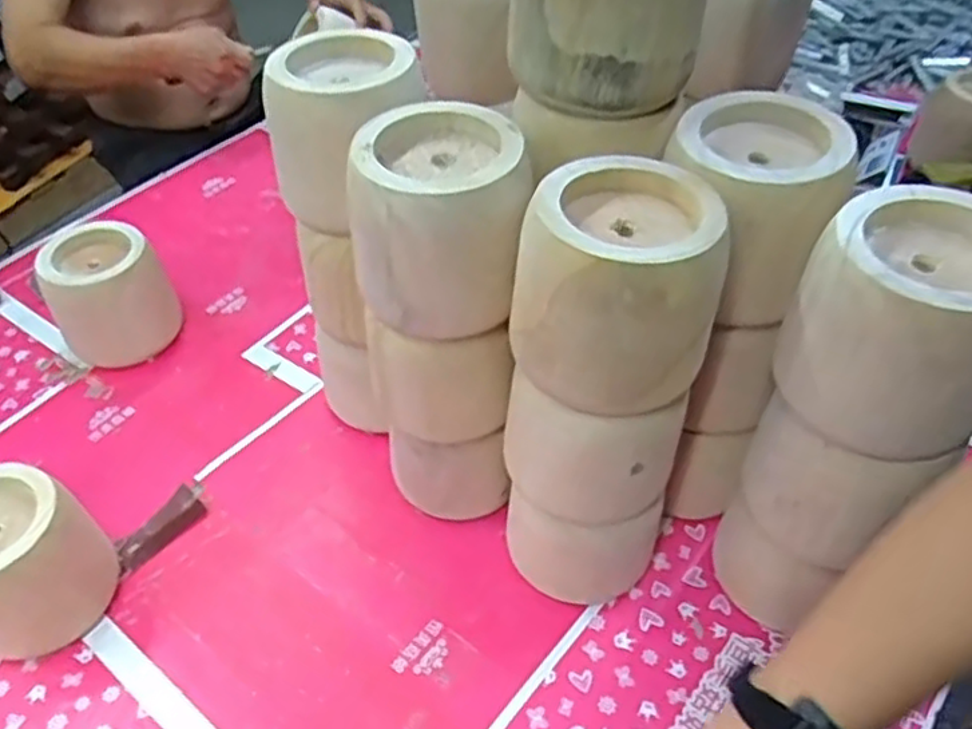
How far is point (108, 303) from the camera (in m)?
0.883
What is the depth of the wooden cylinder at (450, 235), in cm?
58.8
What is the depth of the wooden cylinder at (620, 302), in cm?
53.5
